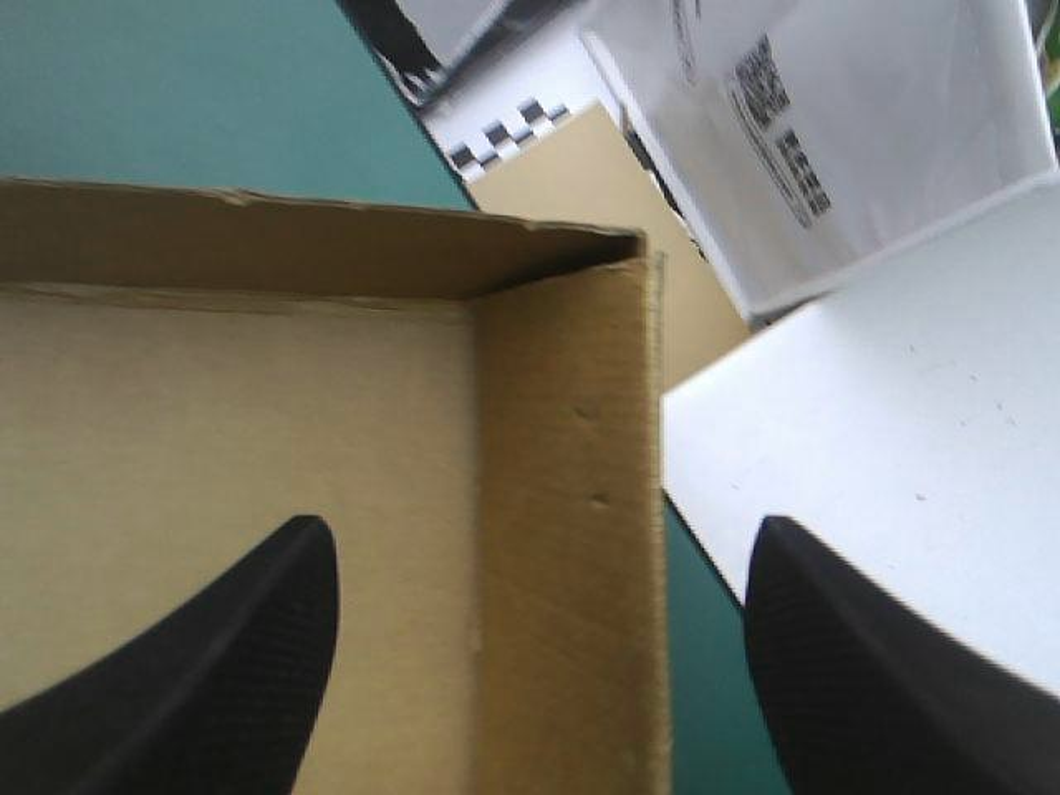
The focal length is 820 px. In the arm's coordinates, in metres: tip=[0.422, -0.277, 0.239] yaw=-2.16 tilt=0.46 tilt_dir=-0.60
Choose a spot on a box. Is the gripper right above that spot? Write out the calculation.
Box: at (247, 414)
Where the gripper would land: (525, 500)
Offset right in the image ≈ -0.097 m
Offset up in the image ≈ 0.027 m
Image right, in the arm's axes = (cos(yaw), sin(yaw)) = (cos(-2.16), sin(-2.16)) = (-0.556, -0.831)
Image up, in the arm's axes = (-sin(yaw), cos(yaw)) = (0.831, -0.556)
Move = offset right * image right + offset up * image up = -0.097 * (-0.556, -0.831) + 0.027 * (0.831, -0.556) = (0.076, 0.066) m
Goal = tip + move = (0.422, -0.277) + (0.076, 0.066) = (0.498, -0.211) m
Distance to move = sqrt(0.076^2 + 0.066^2) = 0.101 m
Lined up (within 0.02 m)? 0.101 >= 0.02, so no
